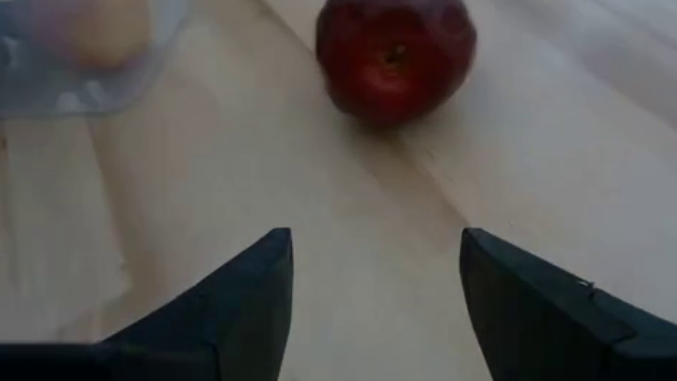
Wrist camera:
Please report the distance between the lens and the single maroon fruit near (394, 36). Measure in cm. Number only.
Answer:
19.2
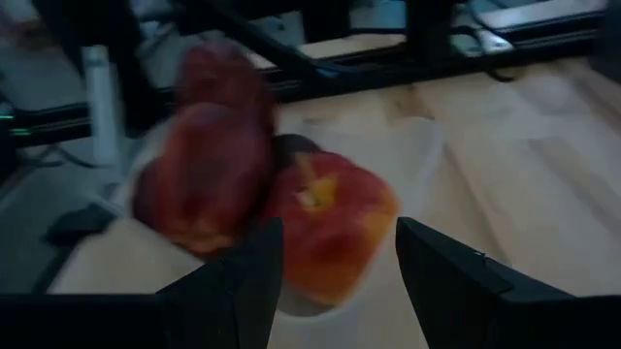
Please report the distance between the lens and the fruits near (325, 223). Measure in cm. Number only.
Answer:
14.3
